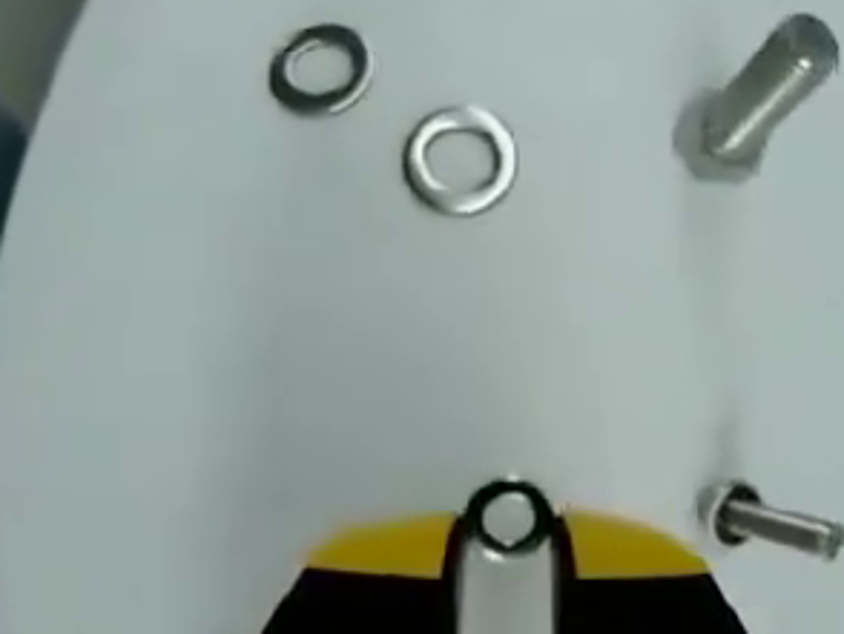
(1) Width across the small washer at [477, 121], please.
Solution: About 3.4 centimetres.
